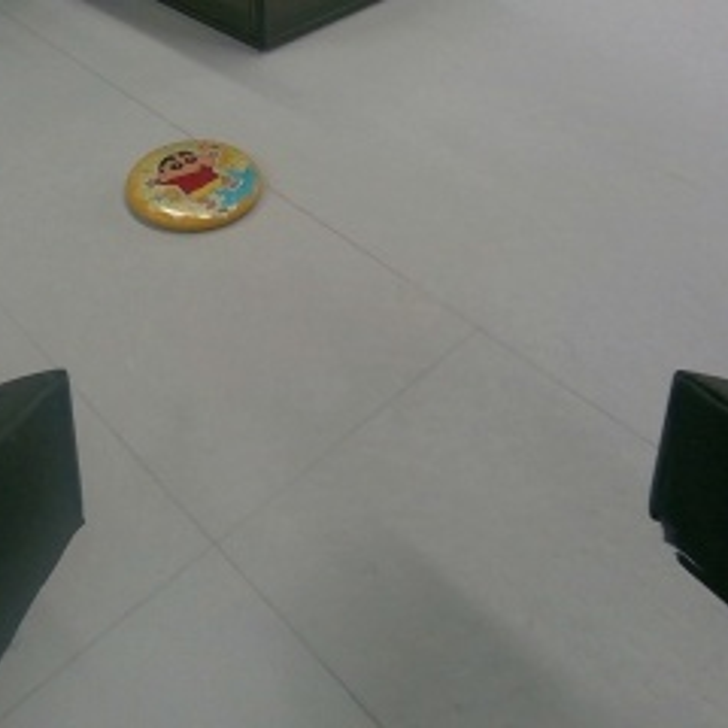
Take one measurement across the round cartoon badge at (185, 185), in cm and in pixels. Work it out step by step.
Actual span ~ 4.2 cm
Edge pixels: (128, 185), (259, 185)
Span in the image = 259 - 128 = 131 px
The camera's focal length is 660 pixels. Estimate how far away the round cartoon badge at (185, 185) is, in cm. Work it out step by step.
Depth = focal length * actual span / span in the image = 660 * 4.2 / 131 = 21.2 cm
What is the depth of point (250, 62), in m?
0.28
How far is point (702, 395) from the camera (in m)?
0.09
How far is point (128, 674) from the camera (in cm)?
12.5
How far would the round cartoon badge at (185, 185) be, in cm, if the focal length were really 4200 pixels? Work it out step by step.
Depth = focal length * actual span / span in the image = 4200 * 4.2 / 131 = 134.7 cm
